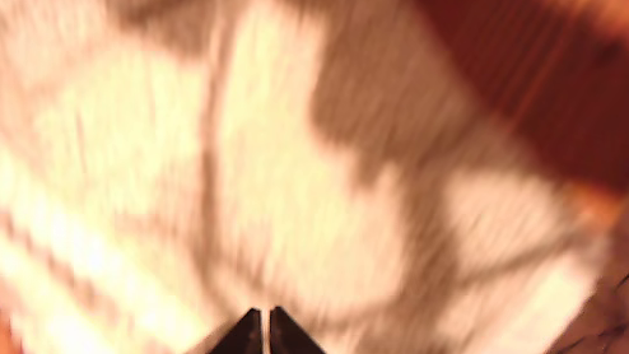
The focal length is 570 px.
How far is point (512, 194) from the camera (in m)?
0.191
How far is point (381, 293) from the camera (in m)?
0.175
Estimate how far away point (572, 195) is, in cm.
19.7
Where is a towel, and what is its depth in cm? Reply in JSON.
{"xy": [178, 110], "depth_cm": 16.5}
